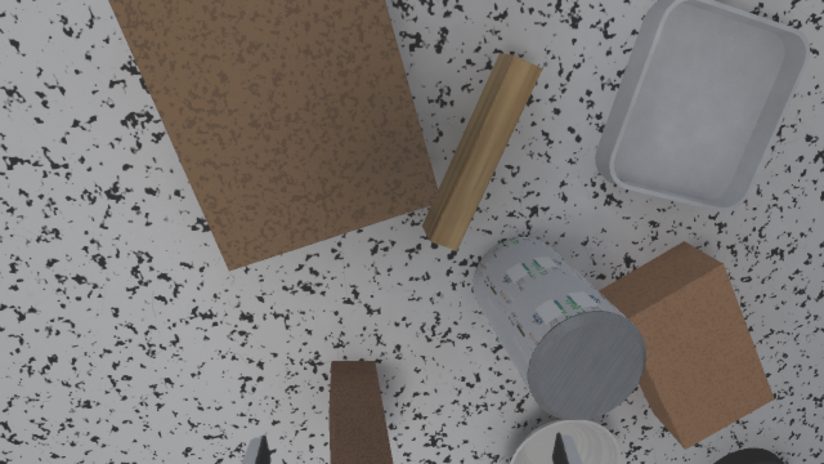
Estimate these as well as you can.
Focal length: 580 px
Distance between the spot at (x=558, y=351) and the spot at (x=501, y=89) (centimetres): 15
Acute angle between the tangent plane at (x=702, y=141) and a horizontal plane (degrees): 0
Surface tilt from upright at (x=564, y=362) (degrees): 90
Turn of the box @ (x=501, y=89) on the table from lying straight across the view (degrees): 66
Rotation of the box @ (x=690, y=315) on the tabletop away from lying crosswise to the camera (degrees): 61
